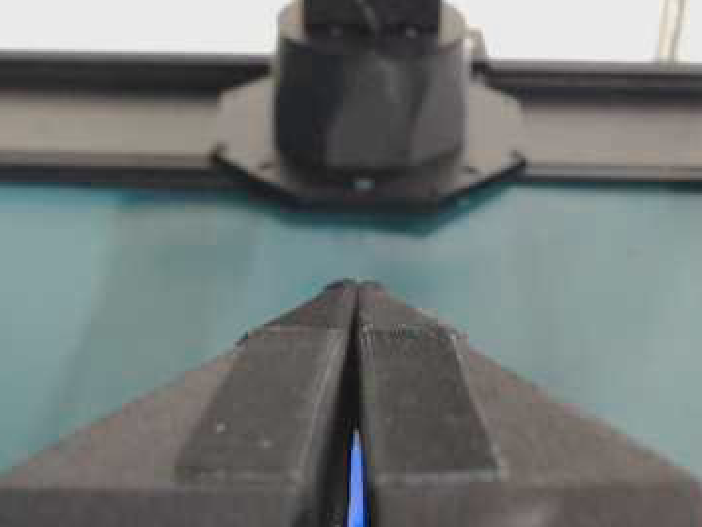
Prompt: Is the spot at x=564, y=147 less than 34 centimeters away from where the picture was taken? True or false?
Response: False

Prompt: Is the spot at x=40, y=2 less than 200 centimeters away from where the picture was taken? True or false?
Response: True

Prompt: Is the spot at x=464, y=188 less than 30 centimeters away from where the picture was taken? True or false?
Response: False

Prompt: Is the spot at x=66, y=326 less than 160 centimeters away from where the picture was taken? True or false?
Response: True

Prompt: Is the spot at x=6, y=75 less than 70 centimeters away from where the picture was taken? True or false?
Response: False

Prompt: Is the spot at x=574, y=34 less than 100 centimeters away from where the picture was taken? True or false?
Response: False

Prompt: the depth at the spot at x=537, y=306 (centimetres)? Digits only.
Response: 66.6

